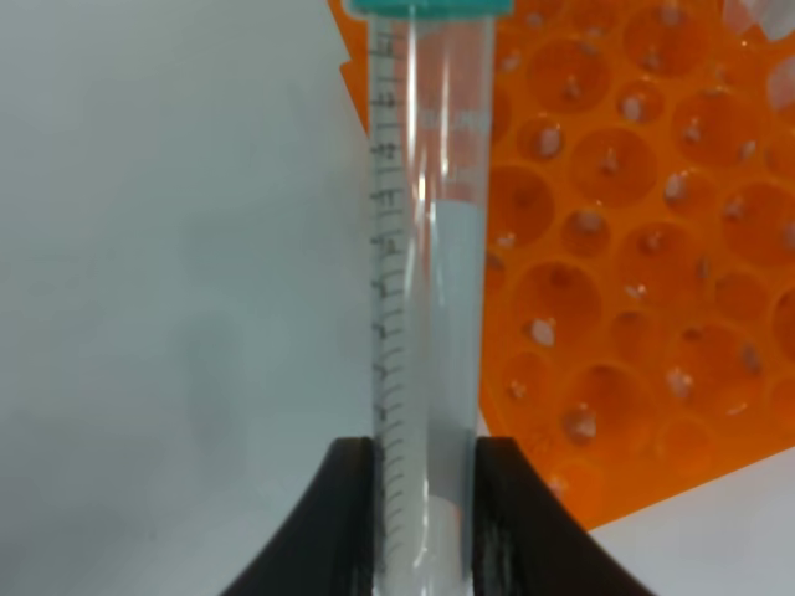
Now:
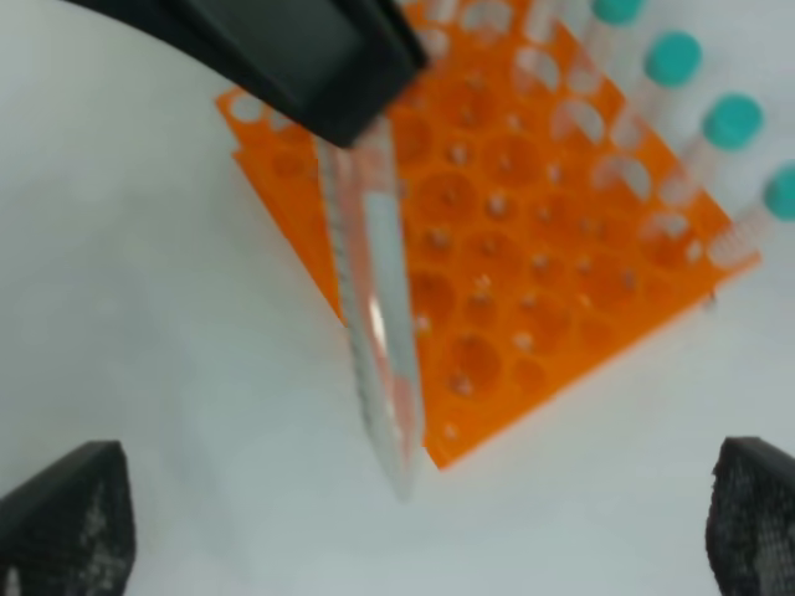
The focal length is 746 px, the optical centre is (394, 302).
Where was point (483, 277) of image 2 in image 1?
[643, 286]
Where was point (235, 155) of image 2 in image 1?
[342, 68]
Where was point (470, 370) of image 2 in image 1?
[600, 412]
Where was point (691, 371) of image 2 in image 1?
out of view
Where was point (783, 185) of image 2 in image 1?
out of view
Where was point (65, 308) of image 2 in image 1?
[104, 229]
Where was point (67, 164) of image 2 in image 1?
[138, 52]
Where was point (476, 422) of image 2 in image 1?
[597, 489]
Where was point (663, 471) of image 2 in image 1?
out of view
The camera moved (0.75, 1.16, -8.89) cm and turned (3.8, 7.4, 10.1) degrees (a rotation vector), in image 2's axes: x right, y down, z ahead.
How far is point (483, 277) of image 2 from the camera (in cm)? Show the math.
In image 1: (643, 286)
Lens distortion: small
Without the rotation = (643, 286) rotated by (-3.8, -7.4, -10.1) degrees = (538, 301)
Disparity in x = 538 - 483 = 55 px
Pixels from centre = 538 - 394 = 144 px
Depth = (focal length * move right - pixels from centre * move ahead) / disparity = (746 * 0.75 - 144 * (-8.89)) / 55 = (559.5 - (-1280.16)) / 55 = 1839.66 / 55 = 33.4 cm
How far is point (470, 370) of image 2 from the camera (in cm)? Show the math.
In image 1: (600, 412)
Lens distortion: small
Without the rotation = (600, 412) rotated by (-3.8, -7.4, -10.1) degrees = (521, 430)
Disparity in y = 430 - 370 = 60 px
Pixels from centre = 430 - 302 = 128 px
Depth = (focal length * move down - pixels from centre * move ahead) / disparity = (746 * 1.16 - 128 * (-8.89)) / 60 = (865.36 - (-1137.92)) / 60 = 2003.28 / 60 = 33.4 cm
